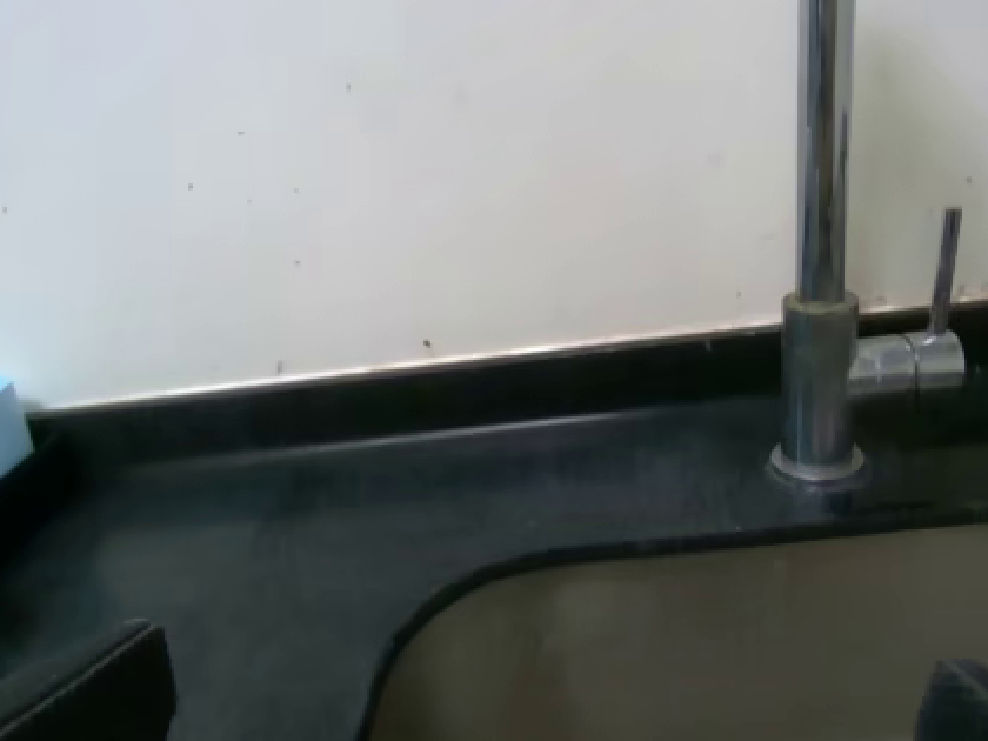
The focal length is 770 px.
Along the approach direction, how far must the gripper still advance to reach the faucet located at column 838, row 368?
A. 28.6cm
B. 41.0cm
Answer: A.
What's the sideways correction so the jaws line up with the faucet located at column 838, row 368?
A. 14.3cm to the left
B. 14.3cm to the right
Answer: B.
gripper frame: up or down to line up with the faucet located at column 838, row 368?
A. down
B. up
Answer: A.
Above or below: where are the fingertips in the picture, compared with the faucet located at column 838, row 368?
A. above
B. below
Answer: B.
